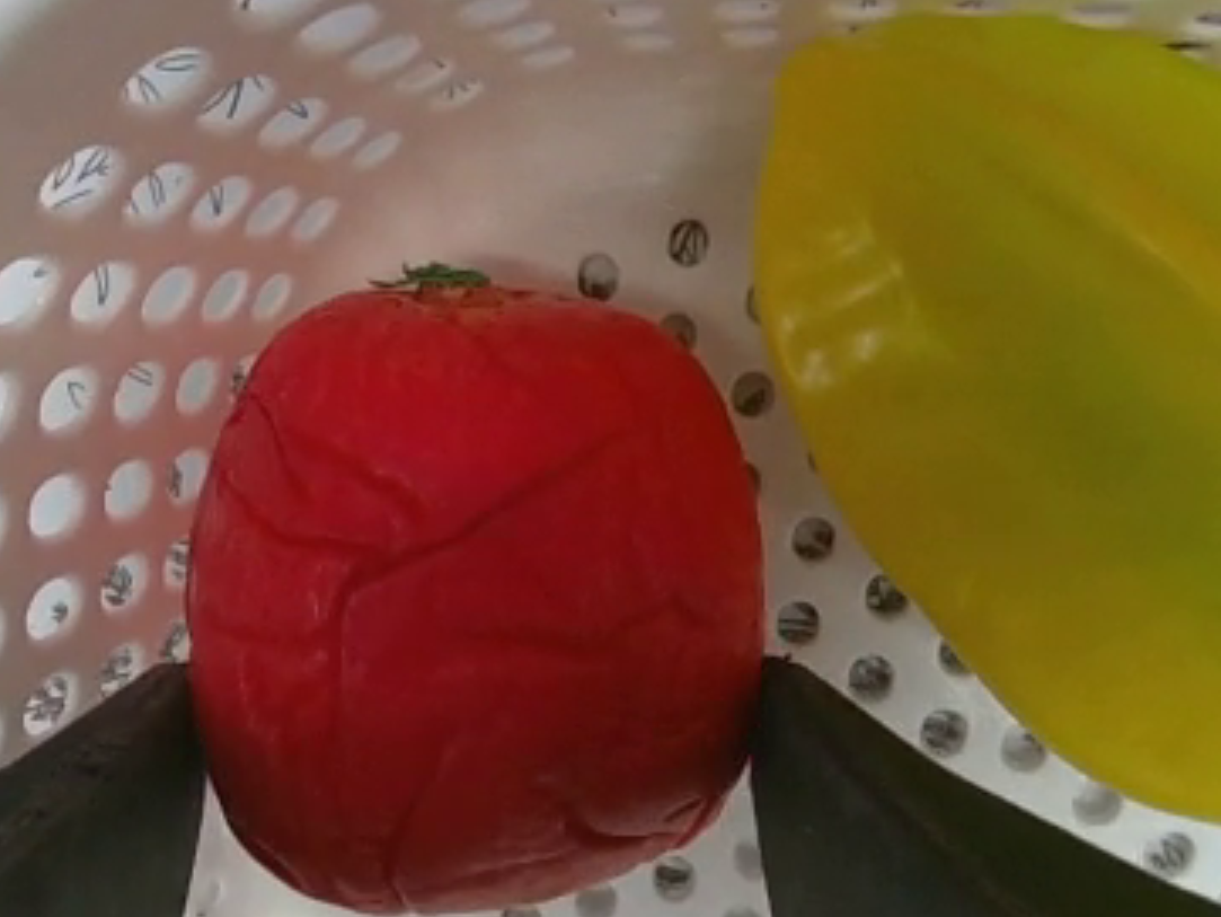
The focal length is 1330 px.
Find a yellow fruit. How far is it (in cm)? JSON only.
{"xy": [1168, 428], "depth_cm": 11.1}
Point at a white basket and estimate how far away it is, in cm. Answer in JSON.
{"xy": [18, 208], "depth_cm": 10.7}
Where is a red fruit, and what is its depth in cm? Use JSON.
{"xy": [475, 593], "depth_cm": 12.0}
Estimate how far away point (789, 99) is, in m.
0.130
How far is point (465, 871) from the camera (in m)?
0.127
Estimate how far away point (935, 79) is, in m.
0.119
